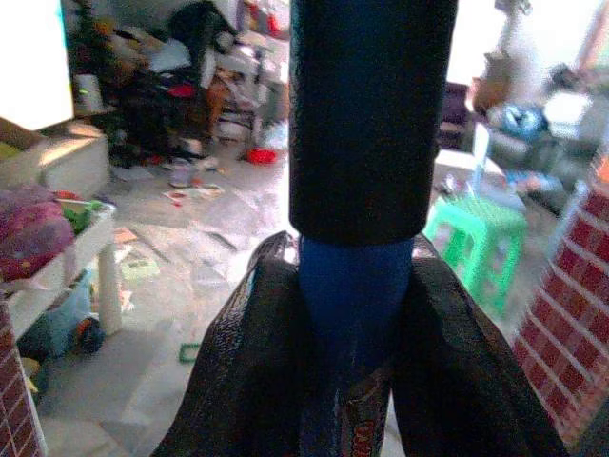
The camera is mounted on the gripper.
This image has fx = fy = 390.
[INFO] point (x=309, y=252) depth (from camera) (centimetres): 7
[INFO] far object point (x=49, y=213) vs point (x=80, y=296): point (x=80, y=296)
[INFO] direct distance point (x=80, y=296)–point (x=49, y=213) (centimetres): 41
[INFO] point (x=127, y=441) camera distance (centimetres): 89
